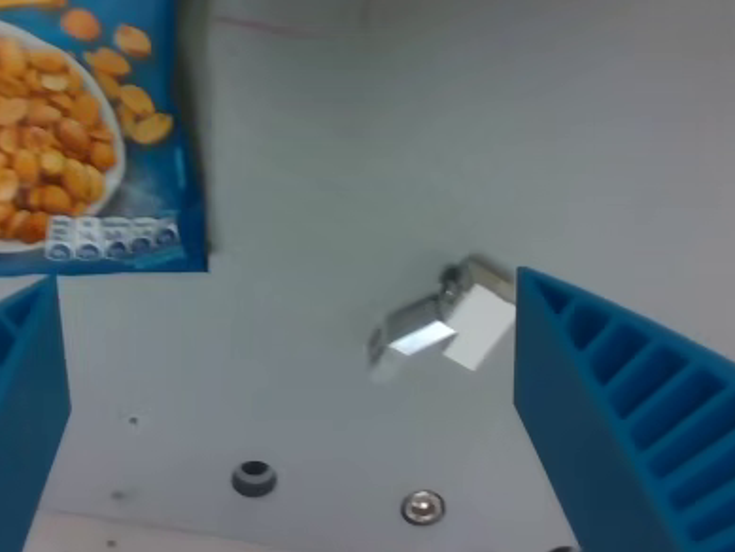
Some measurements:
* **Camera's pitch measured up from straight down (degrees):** 27°
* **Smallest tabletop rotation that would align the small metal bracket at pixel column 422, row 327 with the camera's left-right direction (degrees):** 39°
